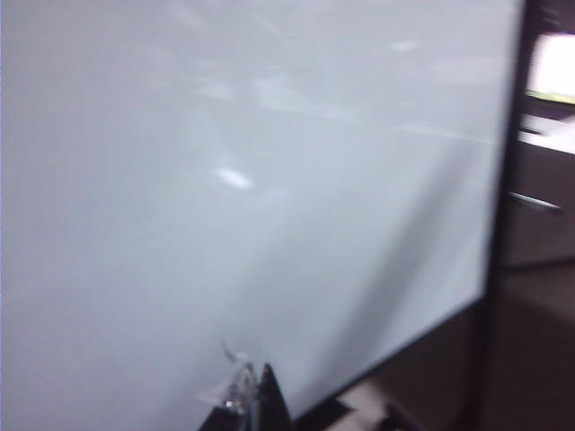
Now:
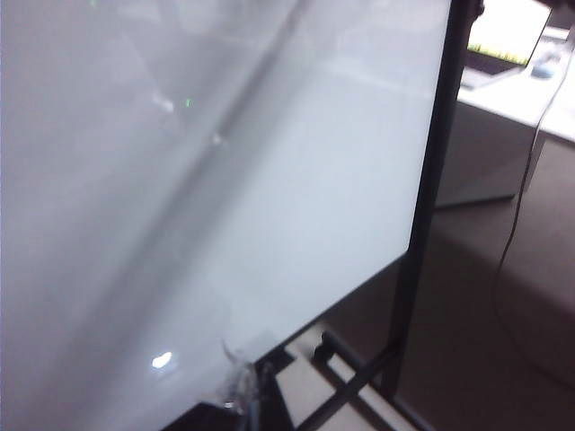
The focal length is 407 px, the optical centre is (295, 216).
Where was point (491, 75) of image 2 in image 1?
[558, 120]
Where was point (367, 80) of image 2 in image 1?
[418, 97]
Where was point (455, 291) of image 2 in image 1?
[538, 360]
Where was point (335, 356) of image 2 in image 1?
[398, 429]
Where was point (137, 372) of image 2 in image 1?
[178, 400]
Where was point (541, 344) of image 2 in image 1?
out of view
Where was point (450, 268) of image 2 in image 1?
[531, 335]
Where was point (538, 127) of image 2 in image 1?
out of view
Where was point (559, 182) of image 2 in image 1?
out of view
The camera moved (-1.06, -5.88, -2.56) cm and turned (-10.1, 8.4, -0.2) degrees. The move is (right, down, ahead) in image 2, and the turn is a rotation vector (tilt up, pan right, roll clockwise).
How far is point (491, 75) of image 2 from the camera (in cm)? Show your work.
Same point in image 1: (558, 120)
Lens distortion: small
Corrected for the turn = (558, 120) rotated by (10.1, -8.4, 0.2) degrees = (492, 52)
Shift in y = 52 - 75 = -23 px
Pixels from centre = 52 - 216 = -164 px
Depth = (focal length × move down - pixels from centre × move ahead) / shift = (407 × (-5.88) - (-164) × (-2.56)) / (-23) = (-2393.16 - 419.84) / (-23) = -2813 / (-23) = 122.3 cm
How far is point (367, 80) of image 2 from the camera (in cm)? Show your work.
Same point in image 1: (418, 97)
Lens distortion: small
Corrected for the turn = (418, 97) rotated by (10.1, -8.4, 0.2) degrees = (362, 20)
Shift in y = 20 - 80 = -60 px
Pixels from centre = 20 - 216 = -196 px
Depth = (focal length × move down - pixels from centre × move ahead) / shift = (407 × (-5.88) - (-196) × (-2.56)) / (-60) = (-2393.16 - 501.76) / (-60) = -2894.92 / (-60) = 48.2 cm
